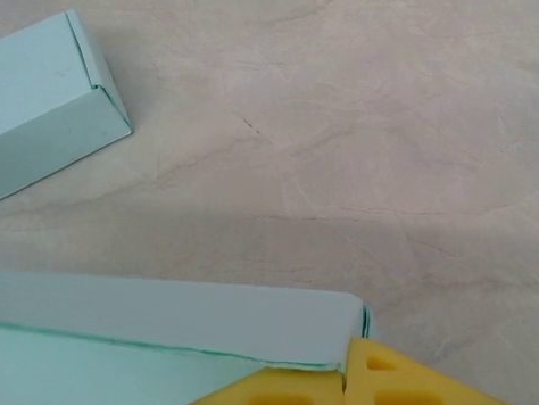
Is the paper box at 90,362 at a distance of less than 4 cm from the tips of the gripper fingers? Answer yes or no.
No
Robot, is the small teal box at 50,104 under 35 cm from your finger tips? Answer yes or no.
Yes
